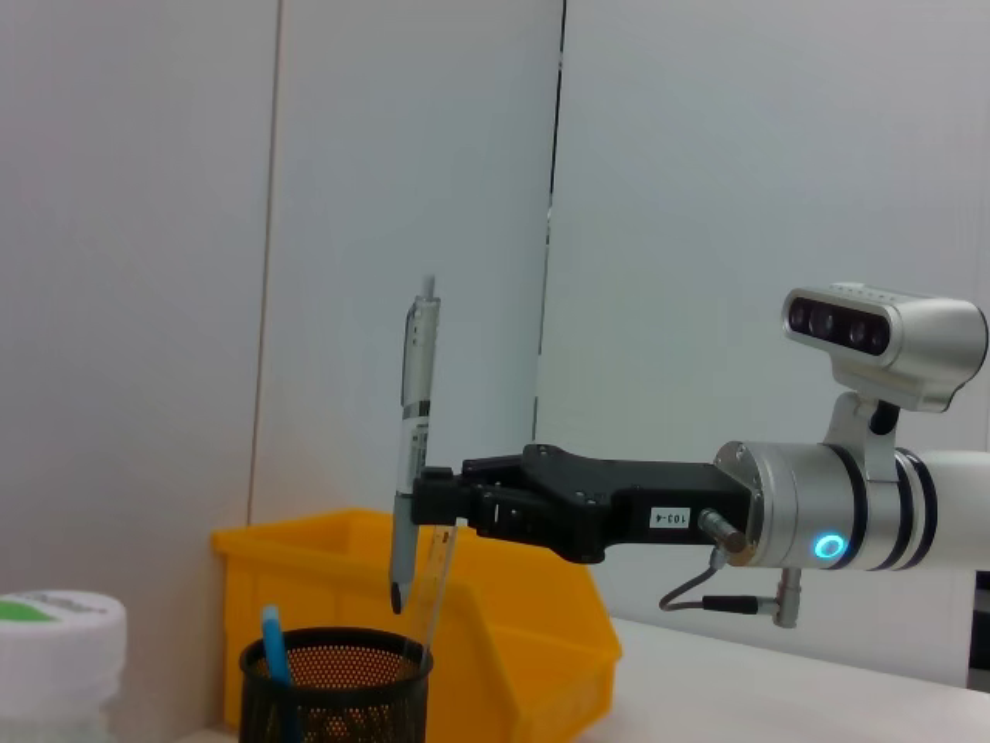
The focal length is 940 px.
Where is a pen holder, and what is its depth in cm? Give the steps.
Position in the image: (345, 697)
Edges: (243, 685), (427, 685)
Apparent span = 427 − 243 = 184 px
True span ≈ 7.4 cm
Depth = focal length × true span / apparent span = 940 × 7.4 / 184 = 37.8 cm
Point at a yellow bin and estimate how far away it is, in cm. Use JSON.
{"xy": [528, 650], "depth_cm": 59.9}
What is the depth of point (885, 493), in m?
0.436
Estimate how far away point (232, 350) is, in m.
0.575
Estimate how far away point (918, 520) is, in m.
0.436
